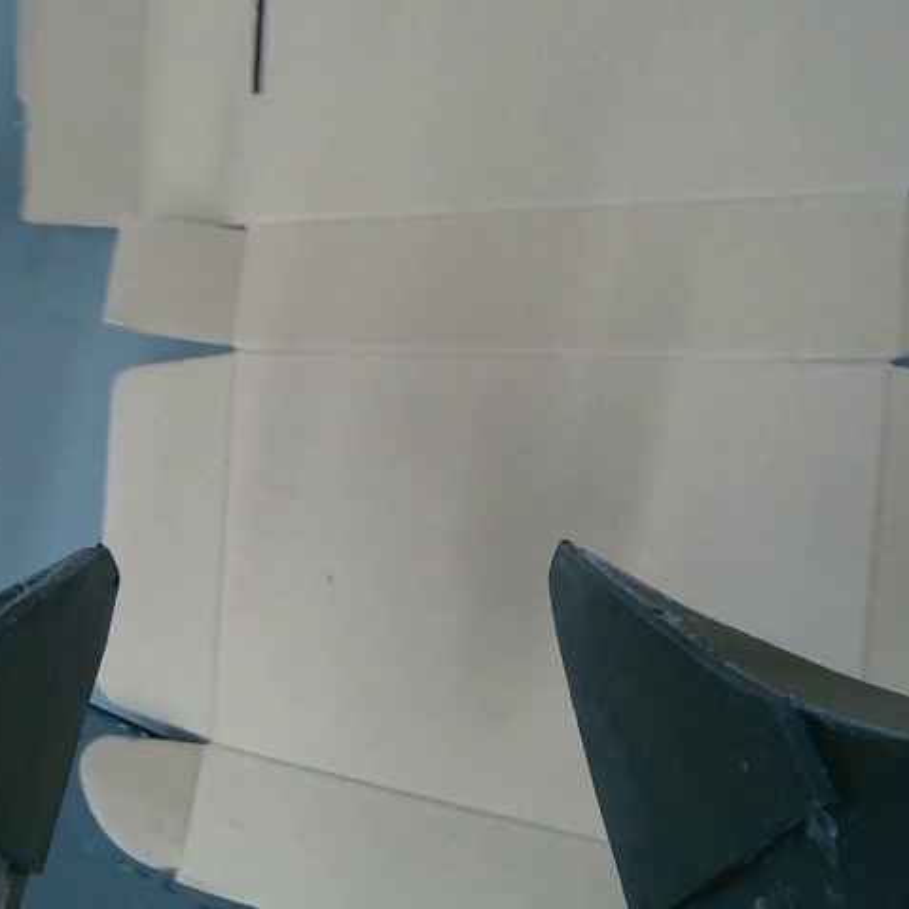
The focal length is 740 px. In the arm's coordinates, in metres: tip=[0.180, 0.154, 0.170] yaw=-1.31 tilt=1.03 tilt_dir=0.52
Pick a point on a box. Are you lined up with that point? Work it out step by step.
Box: at (546, 285)
Going straight down, the gripper lands at: (493, 548)
Gap right in the image ≈ 0.023 m
Gap up in the image ≈ 0.103 m
Image right, in the arm's axes = (cos(yaw), sin(yaw)) = (cos(-1.31), sin(-1.31)) = (0.258, -0.966)
Image up, in the arm's axes = (-sin(yaw), cos(yaw)) = (0.966, 0.258)
Move = gap right × image right + gap up × image up = 0.023 × (0.258, -0.966) + 0.103 × (0.966, 0.258) = (0.105, 0.004) m
New position = tip + move = (0.180, 0.154) + (0.105, 0.004) = (0.285, 0.158) m
Distance to move = √(0.105² + 0.004²) = 0.105 m
Lined up (within 0.02 m)? 0.105 ≥ 0.02, so no
